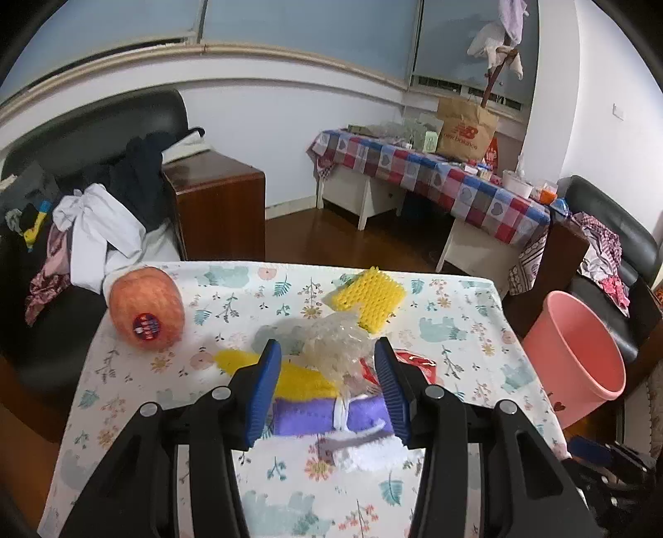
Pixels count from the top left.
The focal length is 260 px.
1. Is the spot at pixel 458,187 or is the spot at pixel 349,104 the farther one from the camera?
The spot at pixel 349,104
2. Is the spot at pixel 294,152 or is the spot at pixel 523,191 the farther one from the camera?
The spot at pixel 294,152
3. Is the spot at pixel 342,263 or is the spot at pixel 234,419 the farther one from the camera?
The spot at pixel 342,263
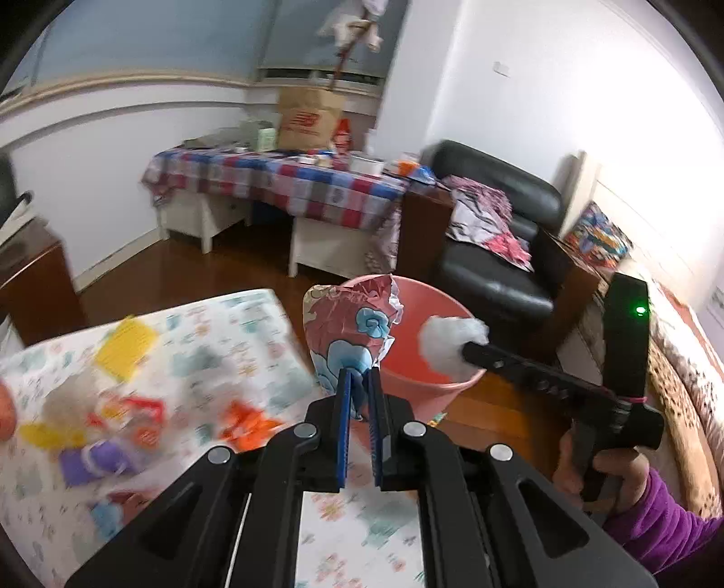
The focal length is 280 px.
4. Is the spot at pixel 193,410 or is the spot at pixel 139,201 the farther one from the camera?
The spot at pixel 139,201
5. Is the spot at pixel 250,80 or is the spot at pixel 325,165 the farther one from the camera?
The spot at pixel 250,80
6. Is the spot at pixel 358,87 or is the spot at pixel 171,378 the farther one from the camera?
The spot at pixel 358,87
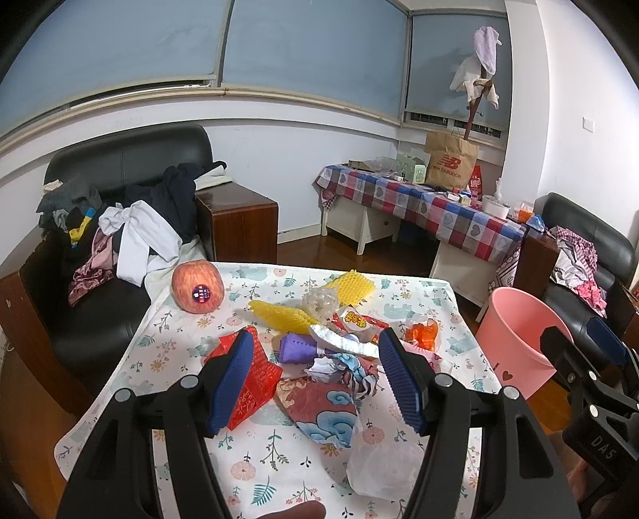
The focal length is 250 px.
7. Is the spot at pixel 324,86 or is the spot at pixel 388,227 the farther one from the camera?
The spot at pixel 388,227
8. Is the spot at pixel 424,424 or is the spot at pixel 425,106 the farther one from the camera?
The spot at pixel 425,106
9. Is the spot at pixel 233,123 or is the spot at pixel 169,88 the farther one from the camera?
The spot at pixel 233,123
